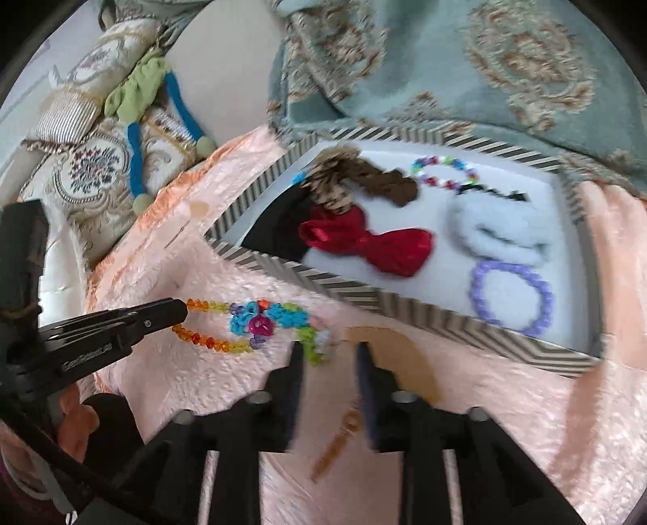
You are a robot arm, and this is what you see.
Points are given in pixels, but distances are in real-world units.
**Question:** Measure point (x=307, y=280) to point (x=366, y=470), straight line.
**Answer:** About 0.13 m

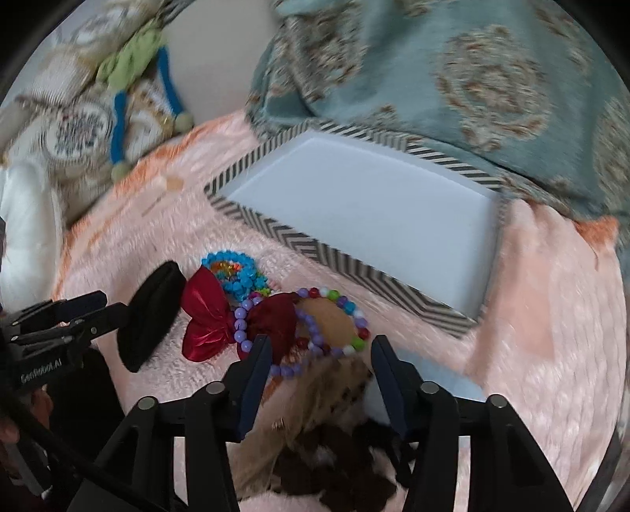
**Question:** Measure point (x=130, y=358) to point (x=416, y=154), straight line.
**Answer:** About 0.41 m

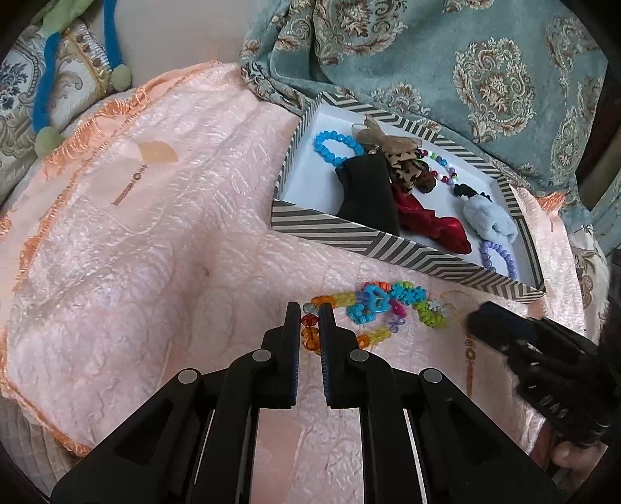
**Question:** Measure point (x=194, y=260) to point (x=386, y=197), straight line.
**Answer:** About 0.14 m

